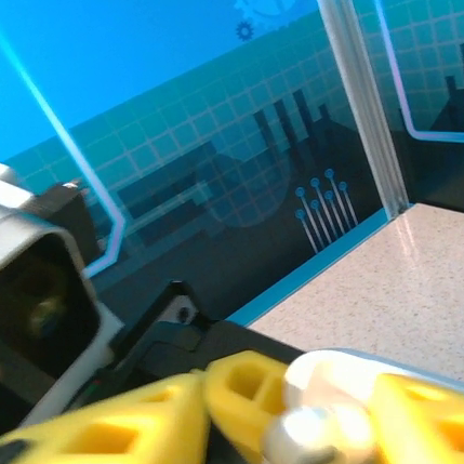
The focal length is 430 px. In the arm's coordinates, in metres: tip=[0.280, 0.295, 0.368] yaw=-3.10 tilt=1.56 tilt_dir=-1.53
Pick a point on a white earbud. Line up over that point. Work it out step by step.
White earbud: pixel (319, 439)
Spot straight below the gripper: (293, 404)
Gap right in the image ≈ 0.006 m
Gap up in the image ≈ -0.015 m
Image right, in the arm's axes = (cos(yaw), sin(yaw)) = (cos(-3.10), sin(-3.10)) = (-0.999, -0.042)
Image up, in the arm's axes = (-sin(yaw), cos(yaw)) = (0.042, -0.999)
Move = gap right × image right + gap up × image up = 0.006 × (-0.999, -0.042) + (-0.015) × (0.042, -0.999) = (-0.007, 0.015) m
Goal = tip + move = (0.280, 0.295) + (-0.007, 0.015) = (0.273, 0.310) m
Distance to move = √((-0.007)² + 0.015²) = 0.017 m
Already lined up (within 0.02 m)? 0.017 < 0.02, so yes
